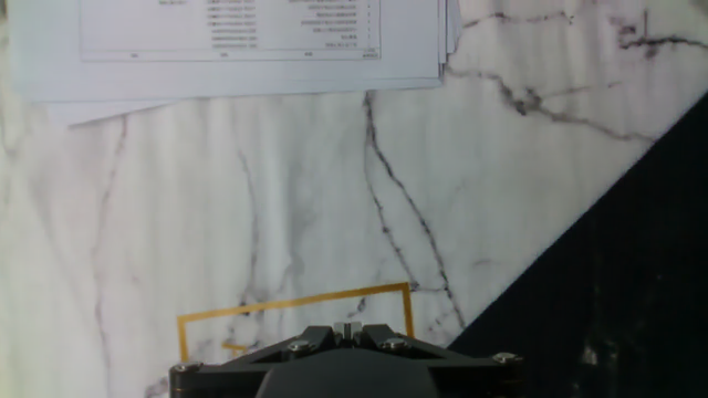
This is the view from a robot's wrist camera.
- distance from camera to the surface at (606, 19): 348 mm
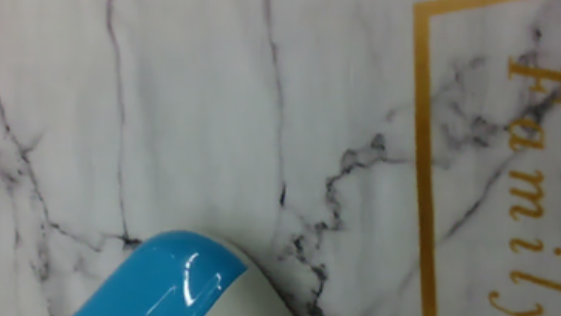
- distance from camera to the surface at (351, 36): 262 mm
